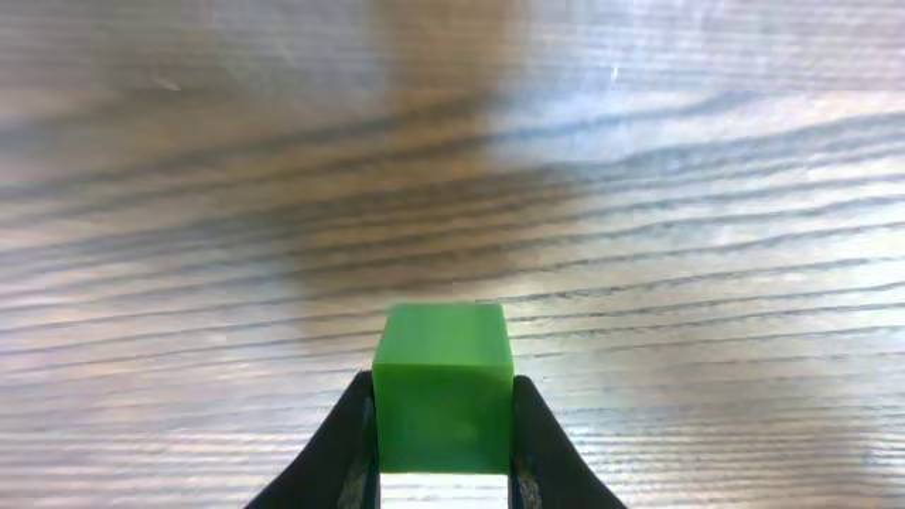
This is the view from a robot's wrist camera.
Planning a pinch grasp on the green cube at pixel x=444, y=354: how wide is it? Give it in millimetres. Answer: 24 millimetres.
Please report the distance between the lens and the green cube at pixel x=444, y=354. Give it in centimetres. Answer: 8.5 centimetres.
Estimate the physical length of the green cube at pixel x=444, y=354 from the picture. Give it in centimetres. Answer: 3.4 centimetres.
